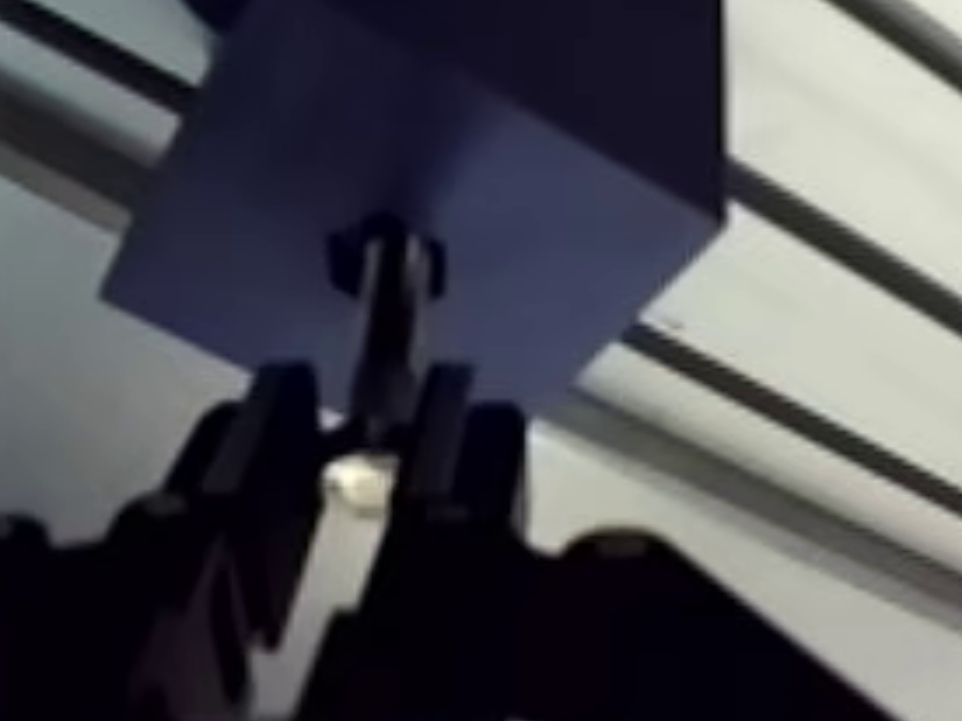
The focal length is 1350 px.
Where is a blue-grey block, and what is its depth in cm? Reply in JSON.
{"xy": [463, 82], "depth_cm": 18.0}
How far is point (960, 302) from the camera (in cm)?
30.9
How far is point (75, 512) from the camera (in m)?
0.35
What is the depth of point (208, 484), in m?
0.14
